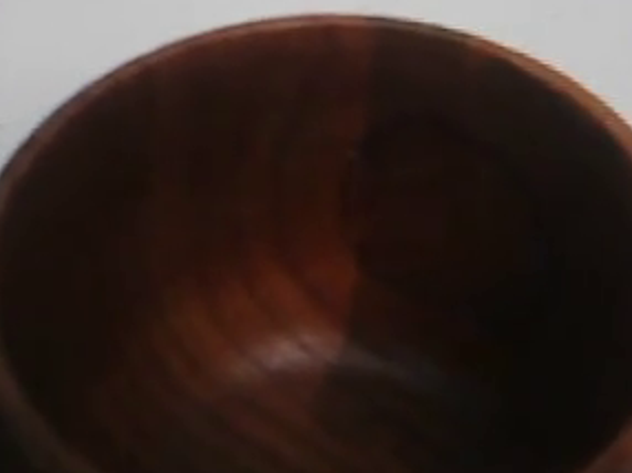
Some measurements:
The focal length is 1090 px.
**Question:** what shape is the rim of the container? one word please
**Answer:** round

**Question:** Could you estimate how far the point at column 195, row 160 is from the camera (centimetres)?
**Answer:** 12.7

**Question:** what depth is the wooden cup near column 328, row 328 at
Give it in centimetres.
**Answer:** 14.5

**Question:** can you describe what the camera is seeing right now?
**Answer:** the camera is looking down into a dark reddish-brown wooden container that fills most of the view. its inside looks empty, with visible wood grain and a soft shine near the bottom. a plain pale grey surface shows behind it at the top.

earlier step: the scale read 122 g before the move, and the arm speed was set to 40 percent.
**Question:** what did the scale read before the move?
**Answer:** it read 122 g

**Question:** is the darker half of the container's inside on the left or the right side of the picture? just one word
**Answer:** right

